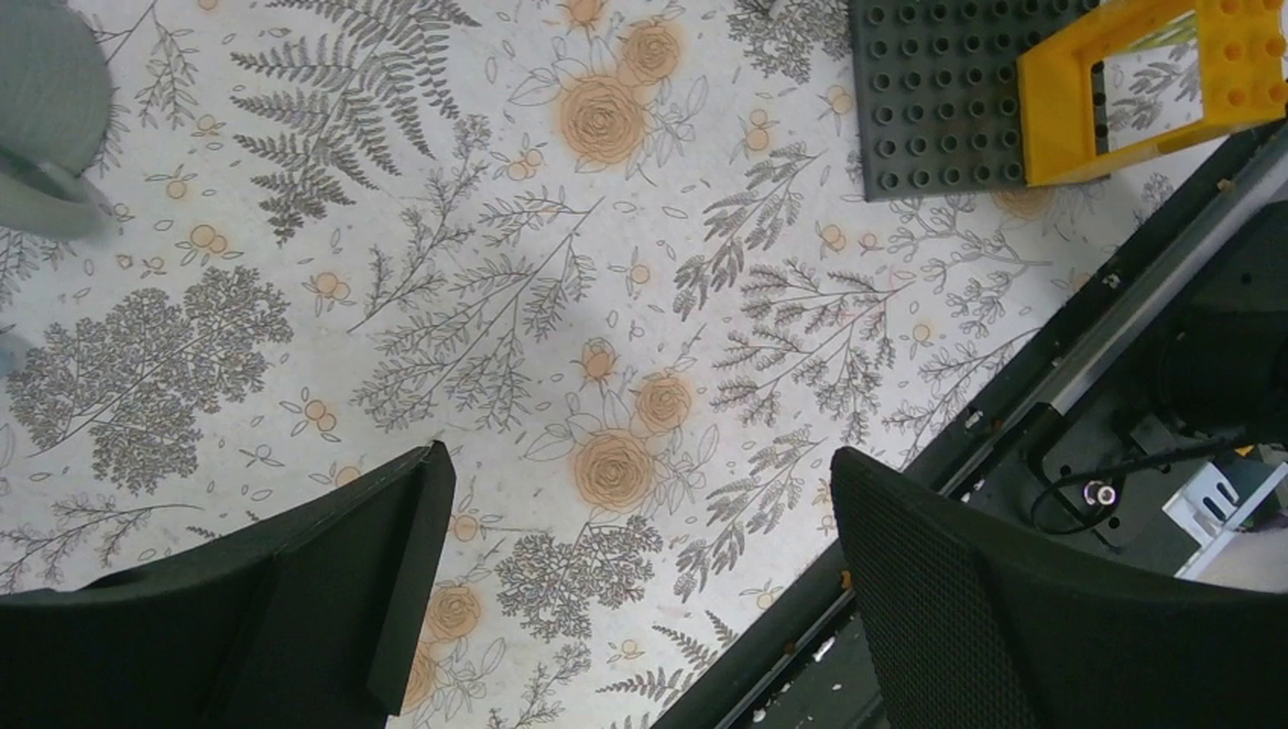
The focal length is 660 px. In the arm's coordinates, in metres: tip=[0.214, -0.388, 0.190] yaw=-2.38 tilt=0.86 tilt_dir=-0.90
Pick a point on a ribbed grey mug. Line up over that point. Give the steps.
Ribbed grey mug: pixel (55, 82)
Where the gripper would land: (602, 403)
Gap right in the picture ≈ -0.228 m
Gap up in the picture ≈ 0.135 m
Picture right, in the arm's axes = (cos(yaw), sin(yaw)) = (cos(-2.38), sin(-2.38)) = (-0.724, -0.690)
Picture up, in the arm's axes = (-sin(yaw), cos(yaw)) = (0.690, -0.724)
Move = gap right × picture right + gap up × picture up = -0.228 × (-0.724, -0.690) + 0.135 × (0.690, -0.724) = (0.258, 0.060) m
Target = tip + move = (0.214, -0.388) + (0.258, 0.060) = (0.472, -0.328) m
Length of the move = √(0.258² + 0.060²) = 0.265 m
Lined up to begin with (within 0.02 m)? 0.265 ≥ 0.02, so no
